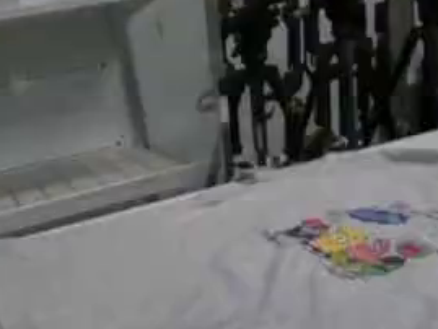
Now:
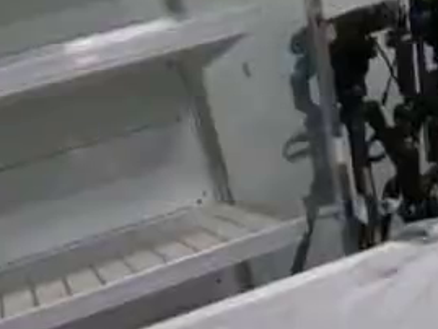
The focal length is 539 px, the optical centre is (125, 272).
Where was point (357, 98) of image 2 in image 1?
[260, 61]
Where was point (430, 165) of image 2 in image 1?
[317, 127]
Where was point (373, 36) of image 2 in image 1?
[278, 7]
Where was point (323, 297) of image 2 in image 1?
[164, 217]
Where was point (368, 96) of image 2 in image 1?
[269, 61]
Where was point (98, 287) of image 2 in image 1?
[15, 208]
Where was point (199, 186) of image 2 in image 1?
[119, 129]
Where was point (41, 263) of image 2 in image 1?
out of view
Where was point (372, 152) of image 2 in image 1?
[265, 111]
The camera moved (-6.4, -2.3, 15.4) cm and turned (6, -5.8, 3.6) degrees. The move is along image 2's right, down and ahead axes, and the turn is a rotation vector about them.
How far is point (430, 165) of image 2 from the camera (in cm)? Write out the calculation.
Same point in image 1: (317, 127)
Lens distortion: small
With the camera's turn undone = (317, 127) rotated by (-6, 5.8, -3.6) degrees = (367, 168)
Shift in x = 367 - 430 = -63 px
Pixels from centre = 367 - 125 = 242 px
Depth = (focal length * move right - pixels from centre * move ahead) / shift = (539 * (-6.4) - 242 * 15.4) / (-63) = (-3449.6 - 3726.8) / (-63) = -7176.4 / (-63) = 113.9 cm
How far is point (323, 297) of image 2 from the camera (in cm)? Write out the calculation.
Same point in image 1: (164, 217)
Lens distortion: small
With the camera's turn undone = (164, 217) rotated by (-6, 5.8, -3.6) degrees = (217, 269)
Shift in x = 217 - 323 = -106 px
Pixels from centre = 217 - 125 = 92 px
Depth = (focal length * move right - pixels from centre * move ahead) / shift = (539 * (-6.4) - 92 * 15.4) / (-106) = (-3449.6 - 1416.8) / (-106) = -4866.4 / (-106) = 45.9 cm
